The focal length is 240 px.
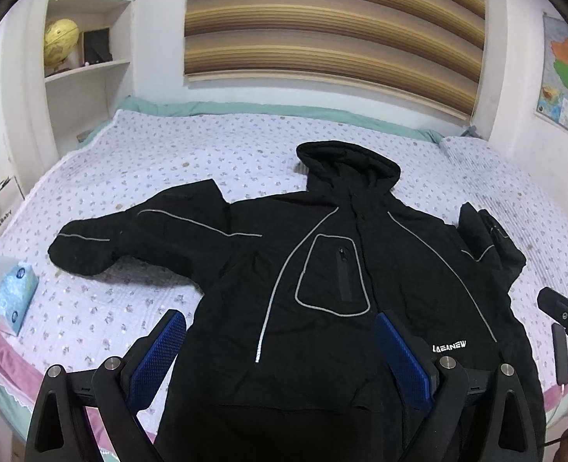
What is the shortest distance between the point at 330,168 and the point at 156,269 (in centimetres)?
46.7

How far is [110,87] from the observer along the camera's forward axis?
775 mm

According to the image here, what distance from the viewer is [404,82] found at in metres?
0.804

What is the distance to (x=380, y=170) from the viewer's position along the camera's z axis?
58.5 centimetres

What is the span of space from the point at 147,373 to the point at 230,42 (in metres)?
1.036

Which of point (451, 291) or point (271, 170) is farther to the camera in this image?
point (271, 170)

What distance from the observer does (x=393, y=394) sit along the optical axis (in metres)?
0.204

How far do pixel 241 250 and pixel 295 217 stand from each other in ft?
0.456

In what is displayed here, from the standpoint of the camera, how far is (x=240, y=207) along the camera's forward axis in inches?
17.67

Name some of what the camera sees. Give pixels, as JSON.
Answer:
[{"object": "bed", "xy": [209, 160]}, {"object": "tissue pack", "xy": [9, 292]}, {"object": "white shelf", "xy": [90, 68]}, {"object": "yellow globe", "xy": [60, 41]}]

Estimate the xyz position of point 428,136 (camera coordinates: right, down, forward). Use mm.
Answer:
(685, -457, 930)

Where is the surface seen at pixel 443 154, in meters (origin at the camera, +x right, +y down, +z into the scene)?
(0.693, -0.340, 0.841)

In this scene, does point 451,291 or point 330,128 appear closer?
point 451,291

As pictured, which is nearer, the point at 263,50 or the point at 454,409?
the point at 454,409

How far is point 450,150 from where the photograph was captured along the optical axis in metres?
0.823

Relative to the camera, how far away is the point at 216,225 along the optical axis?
37.0cm

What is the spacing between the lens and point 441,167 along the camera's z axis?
761mm

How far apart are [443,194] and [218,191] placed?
63.9 cm
